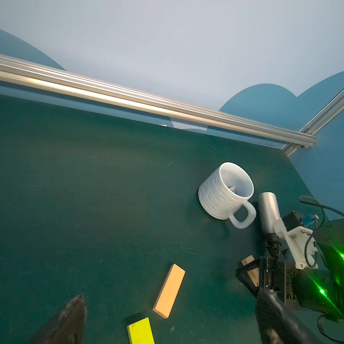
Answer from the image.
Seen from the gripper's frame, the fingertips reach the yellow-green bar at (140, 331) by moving 1.6 inches to the left, 7.7 inches down and 3.8 inches forward.
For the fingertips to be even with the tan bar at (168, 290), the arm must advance 5.9 inches.
